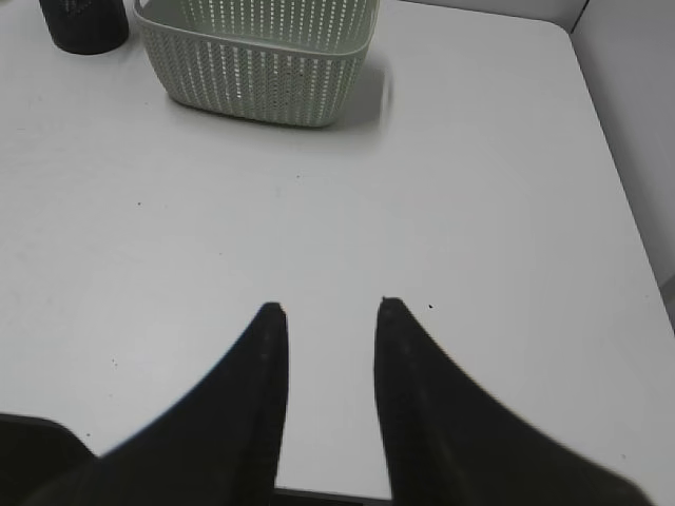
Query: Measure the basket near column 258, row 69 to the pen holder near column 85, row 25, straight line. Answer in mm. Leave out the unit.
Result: 219
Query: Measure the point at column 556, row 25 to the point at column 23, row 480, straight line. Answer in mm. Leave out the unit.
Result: 715
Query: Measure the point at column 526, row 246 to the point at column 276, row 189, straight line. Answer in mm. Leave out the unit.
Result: 217
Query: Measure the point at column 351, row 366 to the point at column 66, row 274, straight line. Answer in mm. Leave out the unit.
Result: 214
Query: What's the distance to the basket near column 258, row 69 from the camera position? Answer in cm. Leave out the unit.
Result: 42.9
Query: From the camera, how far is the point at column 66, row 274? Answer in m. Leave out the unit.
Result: 0.375
